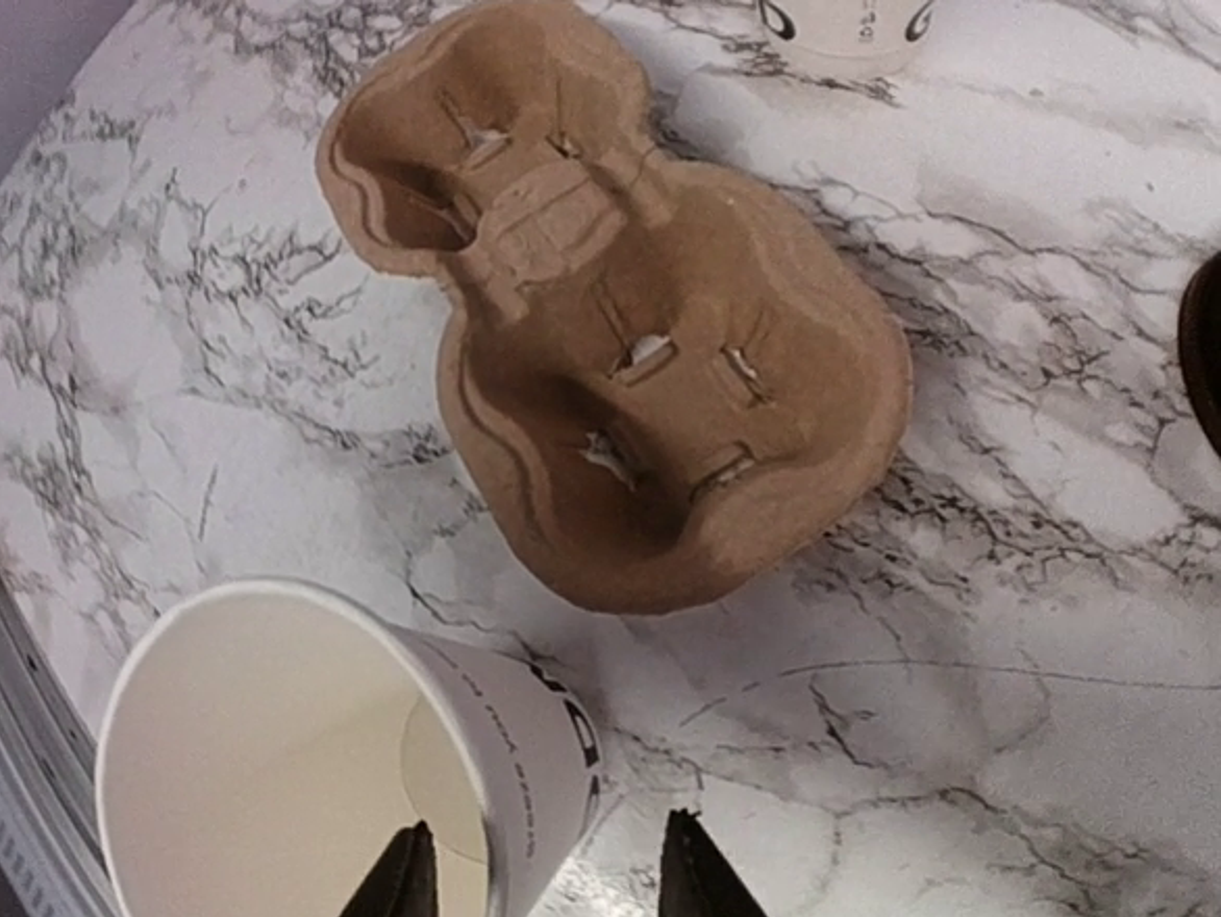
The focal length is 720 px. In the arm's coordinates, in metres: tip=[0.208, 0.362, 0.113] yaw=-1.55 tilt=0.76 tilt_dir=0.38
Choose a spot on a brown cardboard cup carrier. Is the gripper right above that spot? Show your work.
Brown cardboard cup carrier: pixel (676, 384)
Spot straight below the gripper: (545, 859)
Offset right in the picture ≈ 0.010 m
Offset up in the picture ≈ 0.109 m
Picture right, in the arm's axes = (cos(yaw), sin(yaw)) = (cos(-1.55), sin(-1.55)) = (0.021, -1.000)
Picture up, in the arm's axes = (-sin(yaw), cos(yaw)) = (1.000, 0.021)
Move = offset right * picture right + offset up * picture up = 0.010 * (0.021, -1.000) + 0.109 * (1.000, 0.021) = (0.109, -0.008) m
Goal = tip + move = (0.208, 0.362) + (0.109, -0.008) = (0.317, 0.354) m
Length of the move = sqrt(0.109^2 + (-0.008)^2) = 0.109 m
Lined up (within 0.02 m)? 0.109 >= 0.02, so no
